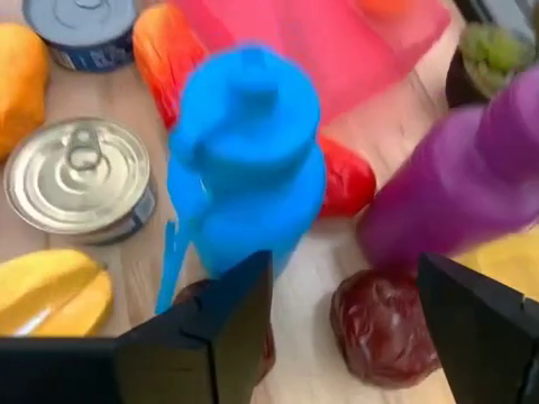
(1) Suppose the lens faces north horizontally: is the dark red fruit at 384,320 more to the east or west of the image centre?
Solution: east
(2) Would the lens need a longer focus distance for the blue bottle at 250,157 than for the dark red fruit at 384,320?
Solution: no
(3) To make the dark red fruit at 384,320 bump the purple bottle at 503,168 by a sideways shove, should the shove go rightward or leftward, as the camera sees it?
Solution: rightward
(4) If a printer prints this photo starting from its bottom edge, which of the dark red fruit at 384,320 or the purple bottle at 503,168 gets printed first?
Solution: the dark red fruit
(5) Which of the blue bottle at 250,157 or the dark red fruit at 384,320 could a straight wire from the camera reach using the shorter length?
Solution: the blue bottle
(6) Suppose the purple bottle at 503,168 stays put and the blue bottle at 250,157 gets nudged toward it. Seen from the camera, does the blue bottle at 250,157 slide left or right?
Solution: right
